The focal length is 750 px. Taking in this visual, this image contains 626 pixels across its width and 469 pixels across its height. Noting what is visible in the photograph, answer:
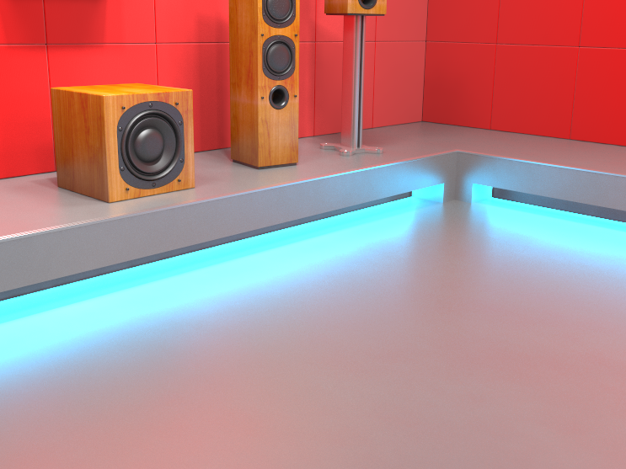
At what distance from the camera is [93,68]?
3041mm

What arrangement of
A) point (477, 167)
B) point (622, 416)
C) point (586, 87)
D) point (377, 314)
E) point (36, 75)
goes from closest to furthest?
point (622, 416) → point (377, 314) → point (36, 75) → point (477, 167) → point (586, 87)

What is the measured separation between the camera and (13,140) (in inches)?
113

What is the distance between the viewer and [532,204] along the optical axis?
367cm

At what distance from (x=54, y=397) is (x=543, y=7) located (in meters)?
3.37

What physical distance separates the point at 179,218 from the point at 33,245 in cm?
51

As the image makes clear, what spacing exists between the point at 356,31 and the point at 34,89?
1427mm

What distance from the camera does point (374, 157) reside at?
3.46 m

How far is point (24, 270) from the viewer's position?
7.08ft

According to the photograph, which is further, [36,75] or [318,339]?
[36,75]

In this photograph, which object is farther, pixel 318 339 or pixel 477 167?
pixel 477 167

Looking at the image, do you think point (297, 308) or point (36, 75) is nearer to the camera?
point (297, 308)

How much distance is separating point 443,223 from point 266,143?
86cm

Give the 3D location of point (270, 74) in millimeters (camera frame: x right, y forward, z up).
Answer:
(-175, 3042, 655)

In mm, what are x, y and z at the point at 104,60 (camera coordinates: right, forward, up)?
(-855, 3069, 717)

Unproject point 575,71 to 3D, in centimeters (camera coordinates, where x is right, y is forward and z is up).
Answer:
(142, 400, 88)

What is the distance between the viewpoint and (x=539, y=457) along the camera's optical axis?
60.1 inches

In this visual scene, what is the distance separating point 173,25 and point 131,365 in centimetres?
185

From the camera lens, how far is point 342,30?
405cm

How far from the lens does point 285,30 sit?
3.04 meters

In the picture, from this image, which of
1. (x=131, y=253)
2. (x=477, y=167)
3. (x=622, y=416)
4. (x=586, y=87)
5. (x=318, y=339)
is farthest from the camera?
(x=586, y=87)

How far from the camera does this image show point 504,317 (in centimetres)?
225

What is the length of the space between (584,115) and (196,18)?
213 centimetres
